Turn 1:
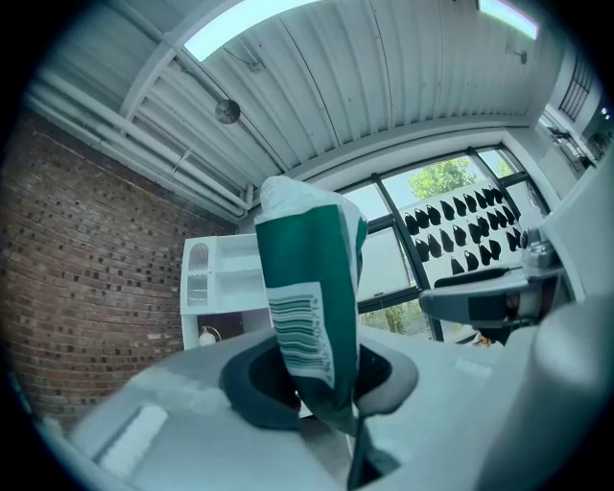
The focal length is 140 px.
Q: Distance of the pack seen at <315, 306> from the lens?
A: 0.2 feet.
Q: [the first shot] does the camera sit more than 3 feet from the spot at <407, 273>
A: Yes.
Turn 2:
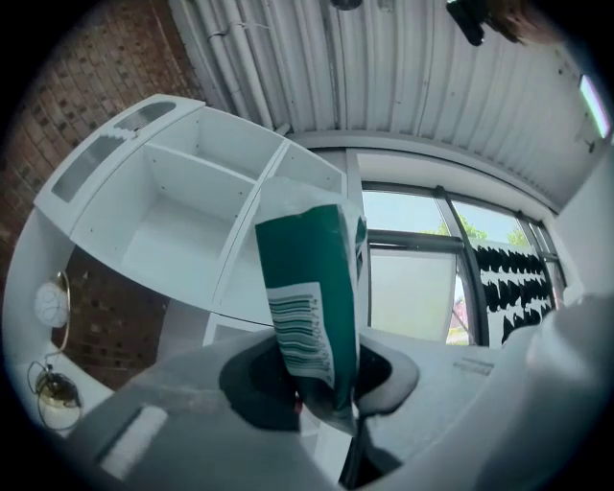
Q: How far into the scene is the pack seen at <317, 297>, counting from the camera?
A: 0.2 feet.
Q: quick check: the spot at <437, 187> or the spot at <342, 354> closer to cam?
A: The spot at <342, 354>.
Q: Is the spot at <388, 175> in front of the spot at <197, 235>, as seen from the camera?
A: No.
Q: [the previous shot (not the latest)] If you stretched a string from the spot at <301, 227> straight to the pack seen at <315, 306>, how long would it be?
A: 0.1 feet.
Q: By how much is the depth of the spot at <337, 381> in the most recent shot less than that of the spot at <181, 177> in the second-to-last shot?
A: 3.3 feet.
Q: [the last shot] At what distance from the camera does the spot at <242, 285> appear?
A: 1.5 feet.
